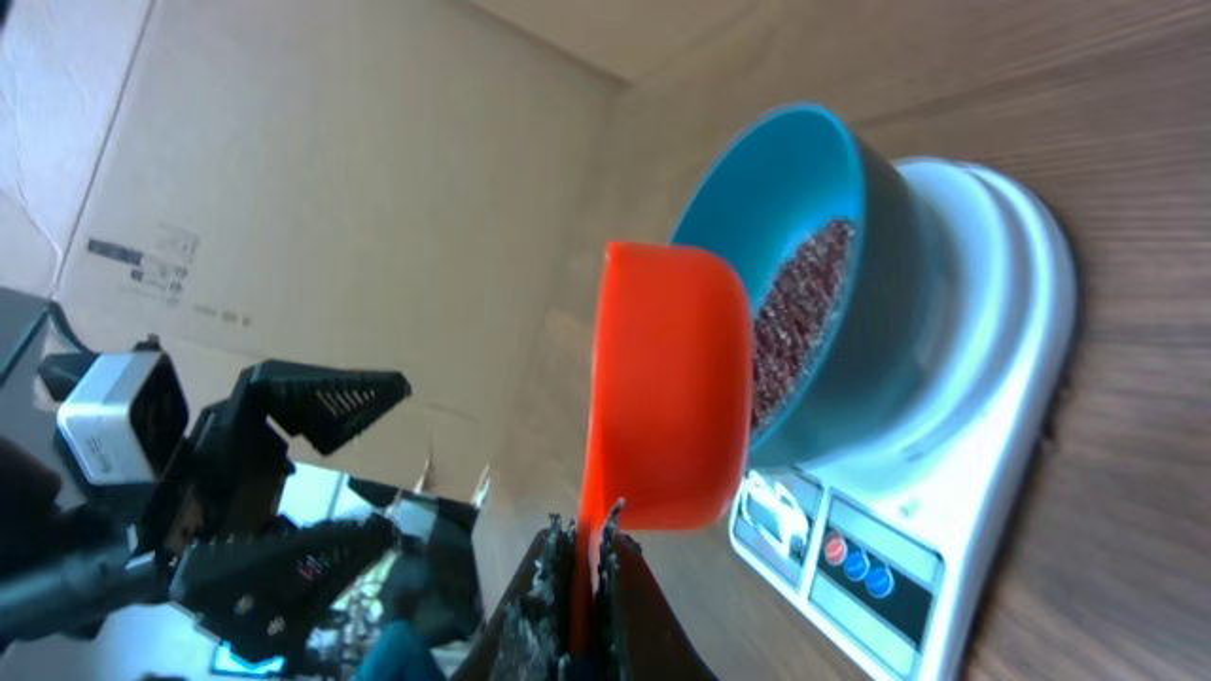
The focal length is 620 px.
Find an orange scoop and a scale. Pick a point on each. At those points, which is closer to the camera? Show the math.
Orange scoop: pixel (666, 356), depth: about 10.3 cm
Scale: pixel (867, 528), depth: about 26.7 cm
Compare the depths: 10.3 < 26.7
Closer: orange scoop
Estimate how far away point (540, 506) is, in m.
0.750
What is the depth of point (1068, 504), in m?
0.217
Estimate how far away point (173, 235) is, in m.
0.896
